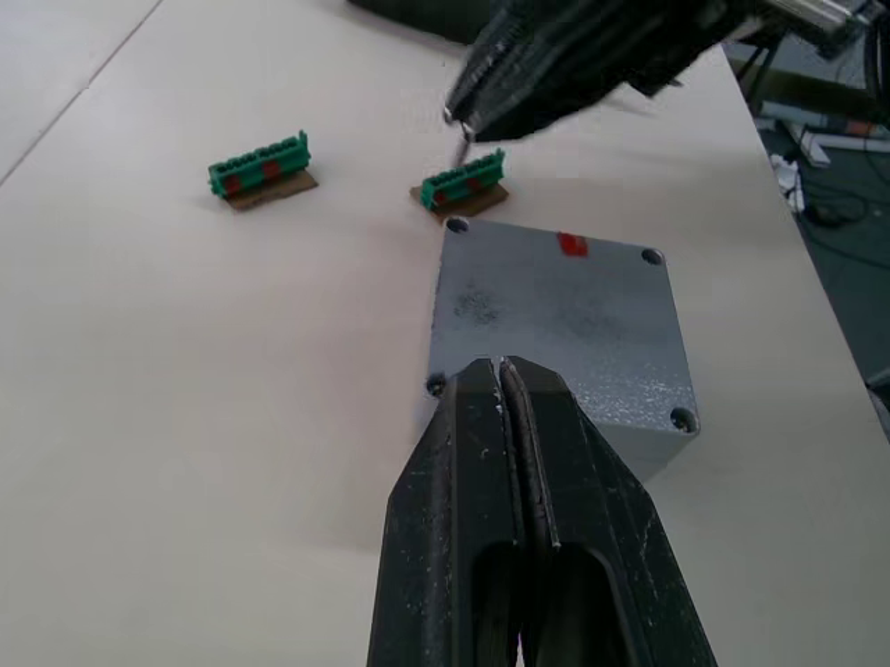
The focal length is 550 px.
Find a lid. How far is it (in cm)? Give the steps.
Pixel: (558, 298)
Opposite edges: (434, 305), (682, 344)
Size in the image = √((682 - 434)² + (344 - 305)²) = 251 px
Physical size ≈ 7.3 cm
Distance from the camera = focal length × physical size / size in the image = 550 × 7.3 / 251 = 16.0 cm
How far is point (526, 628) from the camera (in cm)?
6.2
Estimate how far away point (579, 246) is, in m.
0.168
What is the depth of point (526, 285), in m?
0.162
